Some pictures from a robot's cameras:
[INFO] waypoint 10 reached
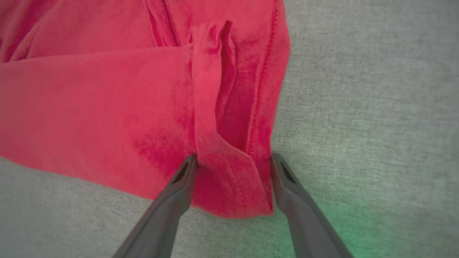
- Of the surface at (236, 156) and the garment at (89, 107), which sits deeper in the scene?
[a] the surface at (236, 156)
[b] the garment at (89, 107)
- [b]
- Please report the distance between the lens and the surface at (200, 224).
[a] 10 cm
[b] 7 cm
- [a]
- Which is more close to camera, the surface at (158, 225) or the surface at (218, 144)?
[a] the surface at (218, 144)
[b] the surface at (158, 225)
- [b]
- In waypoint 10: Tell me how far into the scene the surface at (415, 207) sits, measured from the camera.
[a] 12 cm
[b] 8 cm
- [b]
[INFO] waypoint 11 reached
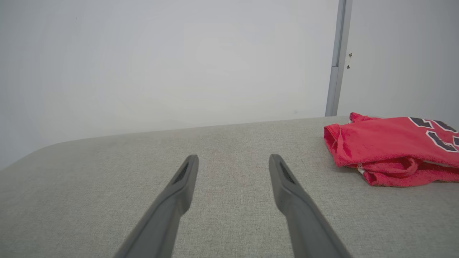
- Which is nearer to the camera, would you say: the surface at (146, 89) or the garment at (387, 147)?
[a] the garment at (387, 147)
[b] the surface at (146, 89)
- [a]
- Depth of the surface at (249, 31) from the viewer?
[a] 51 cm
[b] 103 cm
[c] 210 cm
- [a]
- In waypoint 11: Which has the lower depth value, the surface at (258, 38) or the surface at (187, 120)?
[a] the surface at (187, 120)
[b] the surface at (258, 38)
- [b]
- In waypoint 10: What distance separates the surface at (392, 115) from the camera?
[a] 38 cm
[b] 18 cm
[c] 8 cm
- [c]
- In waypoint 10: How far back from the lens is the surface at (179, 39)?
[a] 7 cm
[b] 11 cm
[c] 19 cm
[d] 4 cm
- [b]
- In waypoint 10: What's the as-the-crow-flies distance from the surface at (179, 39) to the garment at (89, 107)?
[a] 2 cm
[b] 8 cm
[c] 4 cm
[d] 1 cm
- [b]
